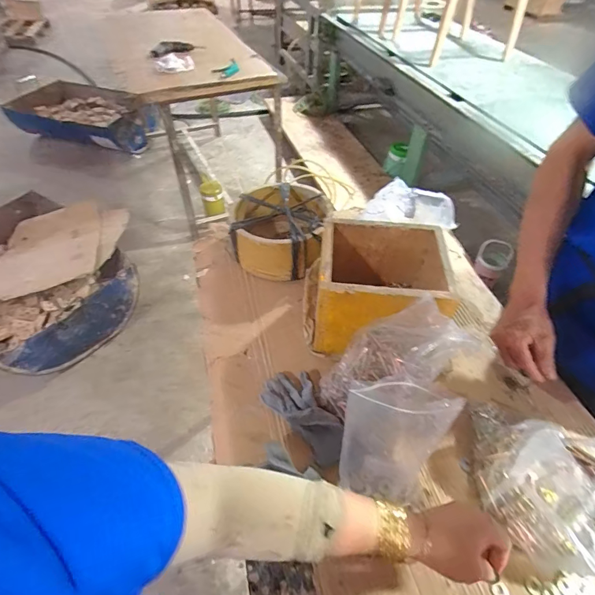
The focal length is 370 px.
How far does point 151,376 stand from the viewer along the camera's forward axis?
61.17 inches

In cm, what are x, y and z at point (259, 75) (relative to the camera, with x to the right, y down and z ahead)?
(-18.1, -104.1, 174.2)

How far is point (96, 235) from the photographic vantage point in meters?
1.85

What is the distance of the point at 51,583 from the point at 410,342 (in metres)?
0.51

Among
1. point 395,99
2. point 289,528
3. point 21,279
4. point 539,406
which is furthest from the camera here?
point 395,99

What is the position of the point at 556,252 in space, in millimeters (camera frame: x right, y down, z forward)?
(432, -76, 619)

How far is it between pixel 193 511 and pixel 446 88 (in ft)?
8.09

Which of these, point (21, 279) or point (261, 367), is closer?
point (261, 367)

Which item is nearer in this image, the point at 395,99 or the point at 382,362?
the point at 382,362

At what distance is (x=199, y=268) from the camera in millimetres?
860

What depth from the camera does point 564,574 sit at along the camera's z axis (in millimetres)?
475

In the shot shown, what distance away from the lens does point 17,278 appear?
1745mm

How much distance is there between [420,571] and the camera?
468mm

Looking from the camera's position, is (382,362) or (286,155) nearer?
(382,362)

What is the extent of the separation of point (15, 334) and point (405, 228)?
5.737ft

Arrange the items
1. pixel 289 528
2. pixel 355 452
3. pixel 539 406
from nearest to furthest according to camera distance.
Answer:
pixel 289 528 < pixel 355 452 < pixel 539 406

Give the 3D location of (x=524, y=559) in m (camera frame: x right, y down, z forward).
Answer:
(0.294, 0.340, 0.481)

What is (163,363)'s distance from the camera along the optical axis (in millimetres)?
1608

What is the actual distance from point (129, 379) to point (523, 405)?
143.7 centimetres

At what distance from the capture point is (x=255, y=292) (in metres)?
0.82

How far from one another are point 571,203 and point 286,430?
1.944 ft

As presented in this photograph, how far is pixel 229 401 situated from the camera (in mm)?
635
